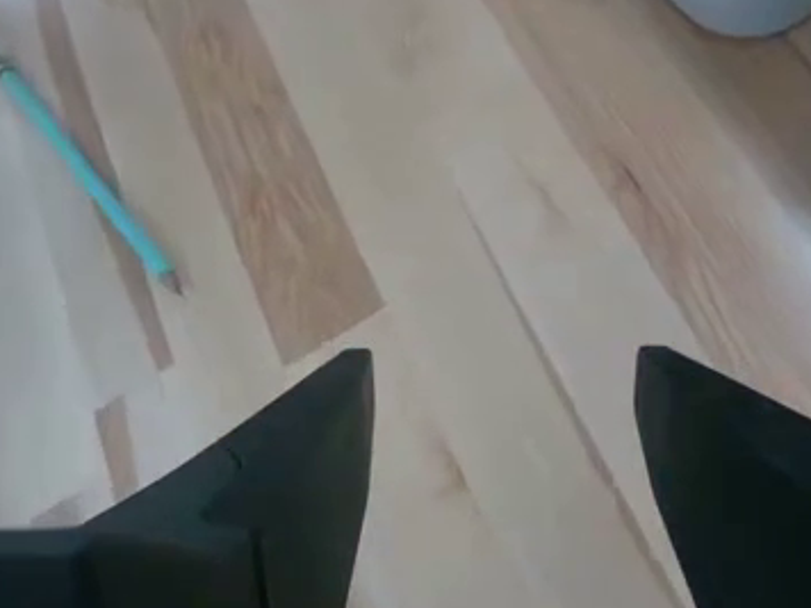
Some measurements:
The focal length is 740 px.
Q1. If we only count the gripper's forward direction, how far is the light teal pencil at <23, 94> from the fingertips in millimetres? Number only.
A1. 268

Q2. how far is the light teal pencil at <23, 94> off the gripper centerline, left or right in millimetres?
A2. 212 to the left

